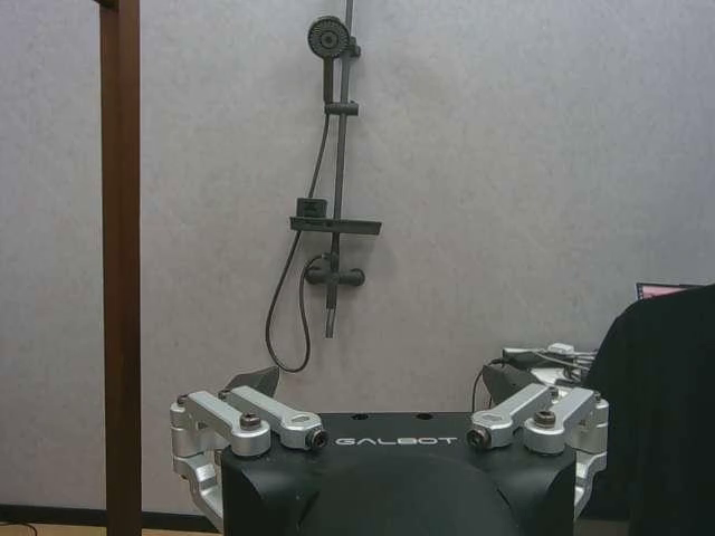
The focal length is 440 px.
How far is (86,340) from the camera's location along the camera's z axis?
151.8cm

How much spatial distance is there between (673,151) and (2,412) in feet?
8.095

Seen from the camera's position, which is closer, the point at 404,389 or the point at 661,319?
the point at 661,319

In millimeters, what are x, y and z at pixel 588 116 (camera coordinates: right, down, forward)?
(744, -515, 1421)

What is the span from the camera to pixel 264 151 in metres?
1.447

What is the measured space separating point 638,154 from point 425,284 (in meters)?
0.817

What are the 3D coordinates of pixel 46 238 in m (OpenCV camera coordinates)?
(-1.072, -0.124, 1.489)

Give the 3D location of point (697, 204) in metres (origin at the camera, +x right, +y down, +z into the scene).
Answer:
(1.118, -0.231, 1.441)

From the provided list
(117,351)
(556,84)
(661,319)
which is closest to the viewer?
(661,319)

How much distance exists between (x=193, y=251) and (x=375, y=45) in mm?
906

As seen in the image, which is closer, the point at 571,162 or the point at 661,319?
the point at 661,319

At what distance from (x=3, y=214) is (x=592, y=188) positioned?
6.515 ft

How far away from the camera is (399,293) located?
4.870 ft

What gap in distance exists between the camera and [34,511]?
5.148ft

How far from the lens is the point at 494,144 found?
1435 millimetres

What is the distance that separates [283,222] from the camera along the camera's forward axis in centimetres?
146.5

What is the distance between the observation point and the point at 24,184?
1474 mm

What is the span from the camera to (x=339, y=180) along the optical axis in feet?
4.577

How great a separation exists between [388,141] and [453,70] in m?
0.306

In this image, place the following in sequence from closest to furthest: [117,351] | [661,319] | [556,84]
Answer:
[661,319]
[117,351]
[556,84]

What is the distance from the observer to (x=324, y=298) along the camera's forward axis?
1.487 m

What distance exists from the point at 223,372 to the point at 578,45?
159.5 centimetres

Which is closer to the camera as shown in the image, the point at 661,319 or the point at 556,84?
the point at 661,319
